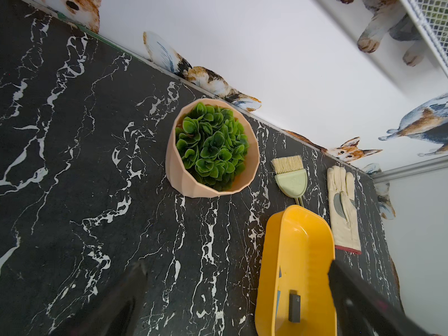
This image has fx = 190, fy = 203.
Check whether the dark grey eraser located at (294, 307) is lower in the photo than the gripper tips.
Yes.
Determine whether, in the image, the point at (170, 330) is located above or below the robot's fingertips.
Below.
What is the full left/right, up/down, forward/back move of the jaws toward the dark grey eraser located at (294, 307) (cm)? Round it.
11 cm right, 32 cm down, 15 cm forward.
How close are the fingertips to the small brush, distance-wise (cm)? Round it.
42 cm.
